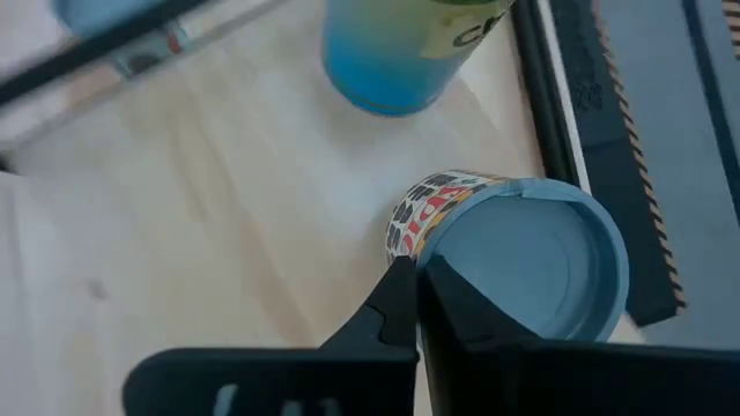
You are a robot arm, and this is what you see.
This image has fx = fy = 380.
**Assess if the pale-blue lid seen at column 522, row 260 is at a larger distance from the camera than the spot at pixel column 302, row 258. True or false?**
False.

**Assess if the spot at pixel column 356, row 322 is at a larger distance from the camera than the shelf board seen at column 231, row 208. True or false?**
False.

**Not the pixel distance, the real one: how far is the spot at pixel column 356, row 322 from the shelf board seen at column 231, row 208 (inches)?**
5.0

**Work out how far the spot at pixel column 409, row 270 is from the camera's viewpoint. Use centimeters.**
9.2

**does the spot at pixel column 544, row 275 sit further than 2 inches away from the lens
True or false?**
True.

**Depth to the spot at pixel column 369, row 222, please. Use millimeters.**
183

